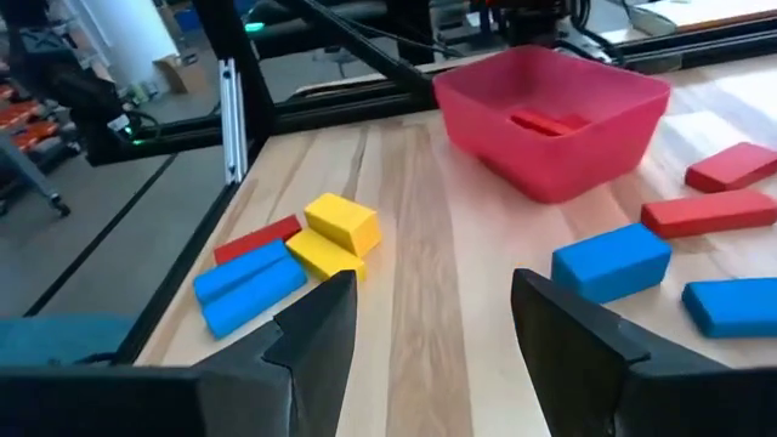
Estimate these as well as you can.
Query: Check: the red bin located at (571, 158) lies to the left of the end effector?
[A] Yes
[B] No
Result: [B] No
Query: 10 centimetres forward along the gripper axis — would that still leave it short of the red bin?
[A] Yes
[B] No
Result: [A] Yes
